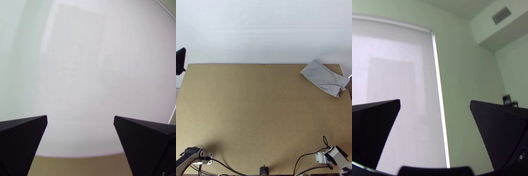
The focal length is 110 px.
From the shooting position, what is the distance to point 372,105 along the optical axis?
67 mm

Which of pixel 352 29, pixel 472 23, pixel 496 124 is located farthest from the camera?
pixel 472 23

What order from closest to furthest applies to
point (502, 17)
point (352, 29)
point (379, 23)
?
point (352, 29) → point (379, 23) → point (502, 17)

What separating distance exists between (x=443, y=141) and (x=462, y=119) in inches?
8.49

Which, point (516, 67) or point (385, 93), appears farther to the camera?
point (516, 67)

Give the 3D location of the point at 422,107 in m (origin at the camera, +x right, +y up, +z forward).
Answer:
(-0.096, -0.109, 0.626)

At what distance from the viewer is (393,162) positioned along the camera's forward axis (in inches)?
17.48

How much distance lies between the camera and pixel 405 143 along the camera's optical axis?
20.18 inches

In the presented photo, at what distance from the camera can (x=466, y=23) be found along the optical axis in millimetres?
1207

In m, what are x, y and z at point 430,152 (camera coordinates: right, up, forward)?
(-0.047, -0.381, 0.571)

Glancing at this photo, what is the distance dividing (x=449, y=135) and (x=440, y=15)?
3.544 ft

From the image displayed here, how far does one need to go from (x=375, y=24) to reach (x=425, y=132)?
746 mm

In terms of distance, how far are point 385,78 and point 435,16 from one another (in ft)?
2.536

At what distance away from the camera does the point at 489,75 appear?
1130 mm

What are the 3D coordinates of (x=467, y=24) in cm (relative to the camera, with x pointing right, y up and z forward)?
(35.0, 78.2, 120.3)

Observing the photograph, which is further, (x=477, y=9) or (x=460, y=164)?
(x=477, y=9)

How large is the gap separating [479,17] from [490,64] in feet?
1.950

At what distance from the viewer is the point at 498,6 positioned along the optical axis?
0.874m

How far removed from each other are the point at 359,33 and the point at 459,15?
1132 mm

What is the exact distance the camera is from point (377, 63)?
531mm

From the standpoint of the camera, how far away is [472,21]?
1.217 meters

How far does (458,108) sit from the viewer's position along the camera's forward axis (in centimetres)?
77.1

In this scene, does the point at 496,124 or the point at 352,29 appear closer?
the point at 496,124
